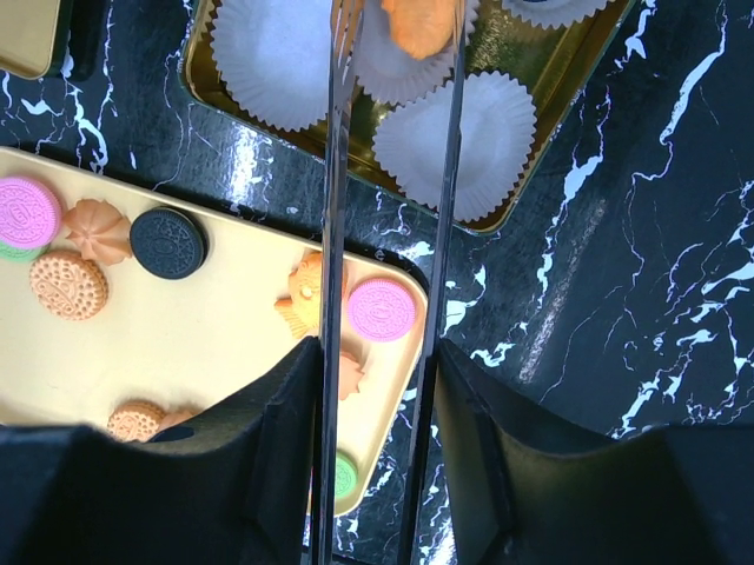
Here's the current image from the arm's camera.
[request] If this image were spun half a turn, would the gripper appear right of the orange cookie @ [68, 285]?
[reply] No
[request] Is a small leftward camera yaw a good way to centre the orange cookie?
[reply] Yes
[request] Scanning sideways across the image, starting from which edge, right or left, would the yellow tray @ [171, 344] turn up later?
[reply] Right
